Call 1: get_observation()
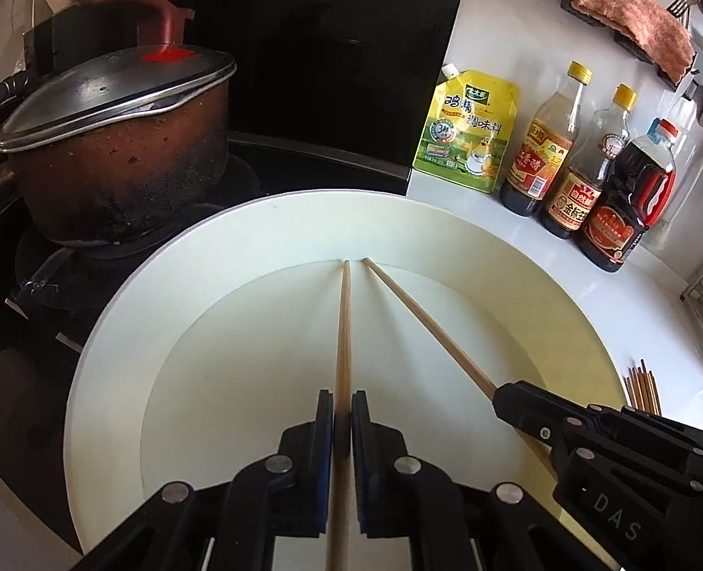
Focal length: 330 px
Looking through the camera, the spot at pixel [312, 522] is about 6.1 cm away.
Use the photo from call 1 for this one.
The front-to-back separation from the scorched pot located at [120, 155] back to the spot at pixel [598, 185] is 21.5 cm.
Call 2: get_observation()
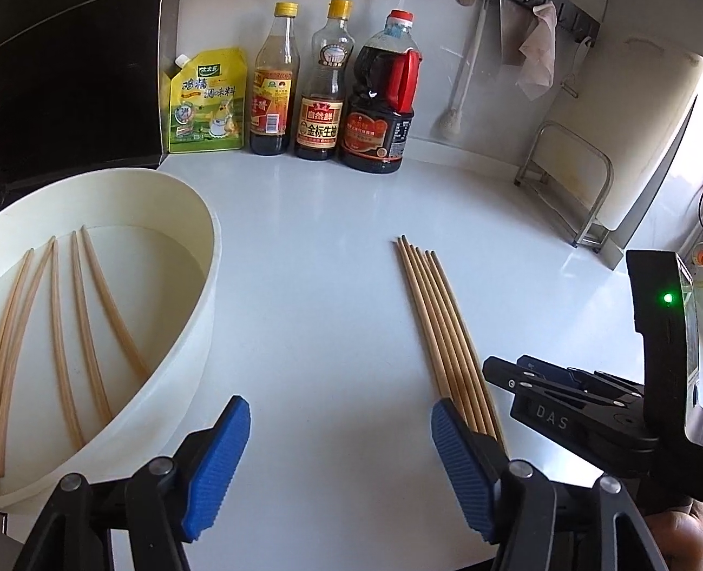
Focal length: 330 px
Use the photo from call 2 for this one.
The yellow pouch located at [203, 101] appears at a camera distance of 43.1 cm.
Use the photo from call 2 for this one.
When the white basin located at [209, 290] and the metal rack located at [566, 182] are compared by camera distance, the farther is the metal rack.
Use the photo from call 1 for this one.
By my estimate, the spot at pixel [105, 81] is 12.5 cm from the camera.
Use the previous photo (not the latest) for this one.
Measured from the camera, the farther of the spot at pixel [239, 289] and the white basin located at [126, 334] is the spot at pixel [239, 289].
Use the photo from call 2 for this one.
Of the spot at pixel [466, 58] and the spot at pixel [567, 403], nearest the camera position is the spot at pixel [567, 403].
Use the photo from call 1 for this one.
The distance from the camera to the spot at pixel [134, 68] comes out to 13.4 cm.
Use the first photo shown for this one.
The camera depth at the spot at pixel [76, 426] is 8.5 cm.
